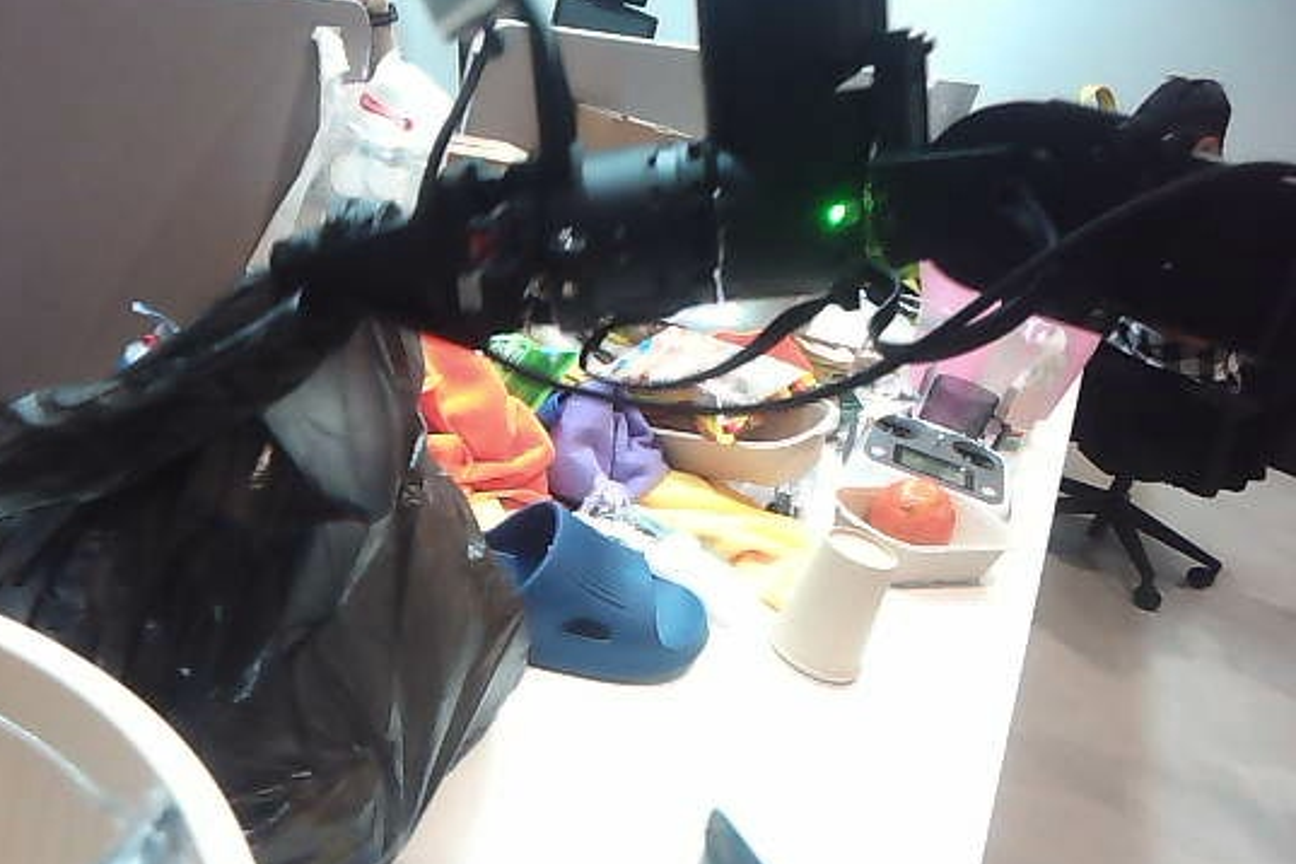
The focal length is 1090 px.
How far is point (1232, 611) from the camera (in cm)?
303.5
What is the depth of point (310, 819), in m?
0.432
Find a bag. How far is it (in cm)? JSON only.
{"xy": [235, 558], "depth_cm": 42.2}
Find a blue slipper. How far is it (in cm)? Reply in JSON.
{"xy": [597, 606], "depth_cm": 73.8}
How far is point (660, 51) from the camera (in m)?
1.493
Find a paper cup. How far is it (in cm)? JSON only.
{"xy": [831, 606], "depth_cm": 80.5}
